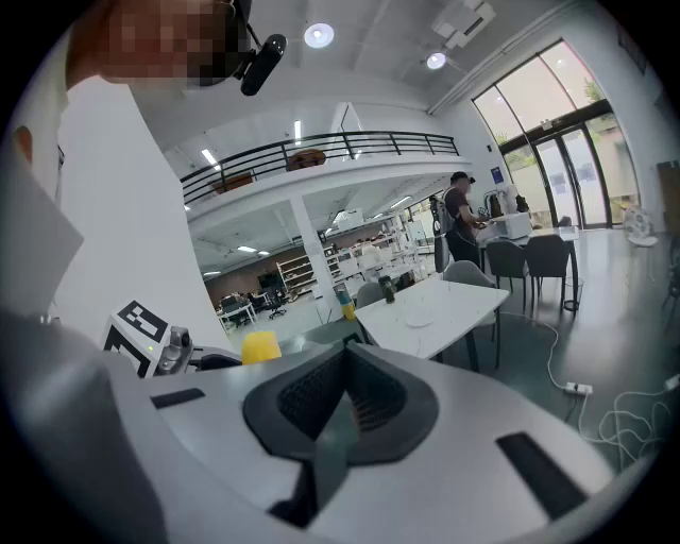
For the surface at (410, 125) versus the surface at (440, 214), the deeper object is the surface at (410, 125).
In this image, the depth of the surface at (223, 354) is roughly nineteen centimetres.
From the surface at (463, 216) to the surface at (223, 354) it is one hundred ninety-four centimetres.
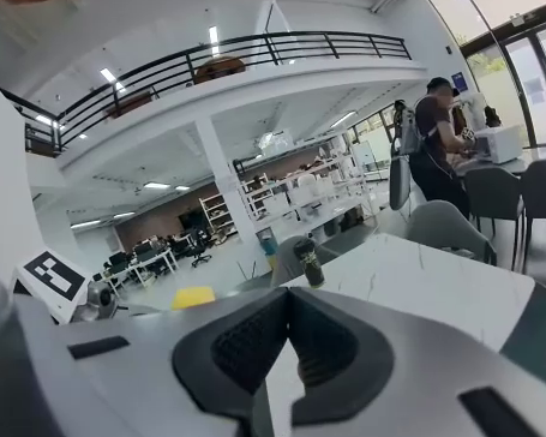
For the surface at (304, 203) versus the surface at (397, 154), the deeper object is the surface at (304, 203).
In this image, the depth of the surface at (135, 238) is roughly five hundred sixty-three centimetres.
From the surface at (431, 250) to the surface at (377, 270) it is twenty-two centimetres.
